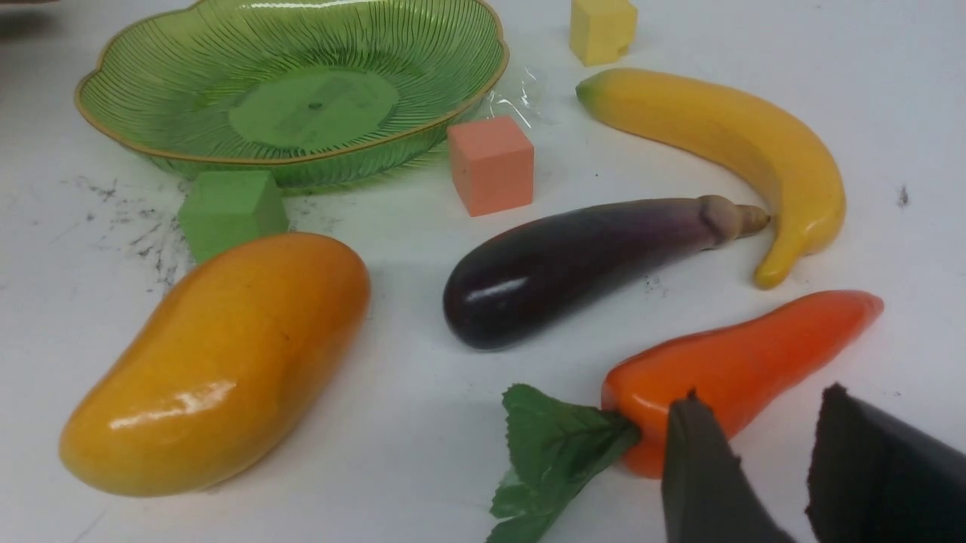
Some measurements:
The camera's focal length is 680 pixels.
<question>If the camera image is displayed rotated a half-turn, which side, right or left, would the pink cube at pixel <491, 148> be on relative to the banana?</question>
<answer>right</answer>
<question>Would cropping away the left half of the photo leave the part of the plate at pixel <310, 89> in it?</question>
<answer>no</answer>
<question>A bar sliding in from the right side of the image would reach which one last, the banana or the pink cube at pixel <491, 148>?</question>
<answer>the pink cube</answer>
